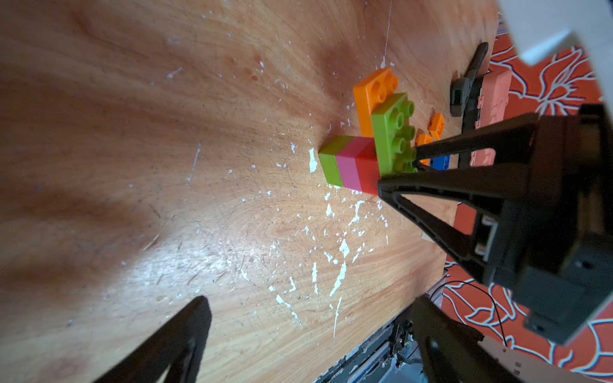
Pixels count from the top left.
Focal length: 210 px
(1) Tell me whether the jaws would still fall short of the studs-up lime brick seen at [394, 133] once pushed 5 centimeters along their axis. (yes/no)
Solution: yes
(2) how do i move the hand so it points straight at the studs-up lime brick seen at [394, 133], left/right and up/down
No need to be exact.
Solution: 6 centimeters right, 5 centimeters up
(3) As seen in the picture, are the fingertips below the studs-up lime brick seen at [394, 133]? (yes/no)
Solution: yes
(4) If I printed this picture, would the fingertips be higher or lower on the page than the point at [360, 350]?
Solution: higher
